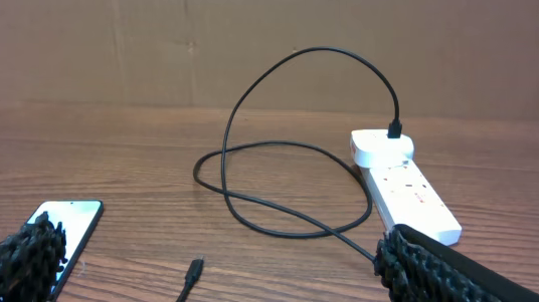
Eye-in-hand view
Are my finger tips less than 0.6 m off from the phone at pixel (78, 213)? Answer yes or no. yes
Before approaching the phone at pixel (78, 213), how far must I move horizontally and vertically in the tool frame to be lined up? left 0.170 m, down 0.174 m
